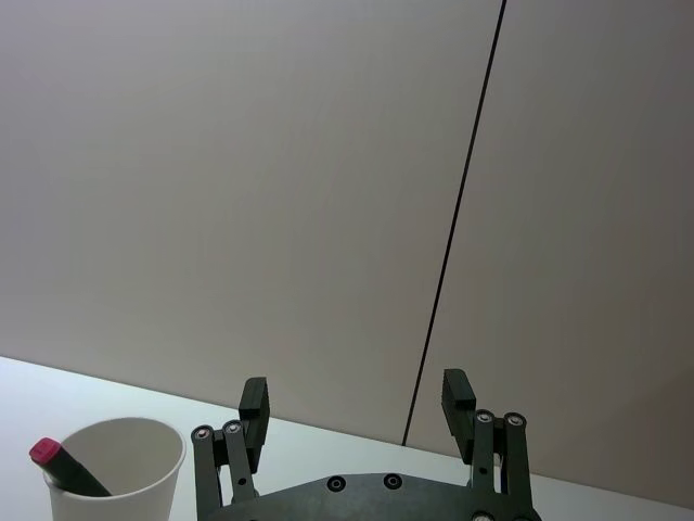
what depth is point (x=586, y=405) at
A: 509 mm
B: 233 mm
A
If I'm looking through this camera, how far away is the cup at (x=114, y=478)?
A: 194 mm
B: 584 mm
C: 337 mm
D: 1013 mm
C
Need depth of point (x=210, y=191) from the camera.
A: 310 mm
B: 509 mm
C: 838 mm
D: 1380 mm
B
